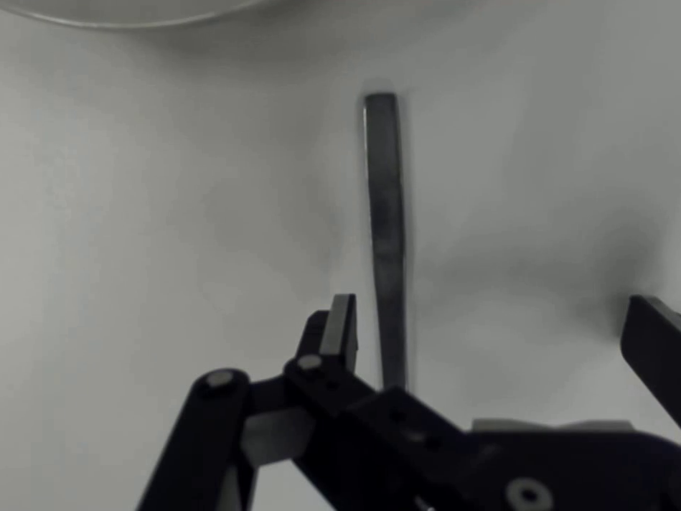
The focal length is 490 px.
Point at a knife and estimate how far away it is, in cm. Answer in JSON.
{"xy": [386, 209], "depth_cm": 15.8}
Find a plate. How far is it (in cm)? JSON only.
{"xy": [118, 21], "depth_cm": 13.1}
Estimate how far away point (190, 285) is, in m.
0.184
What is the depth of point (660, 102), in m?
0.135
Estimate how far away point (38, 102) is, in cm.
16.9
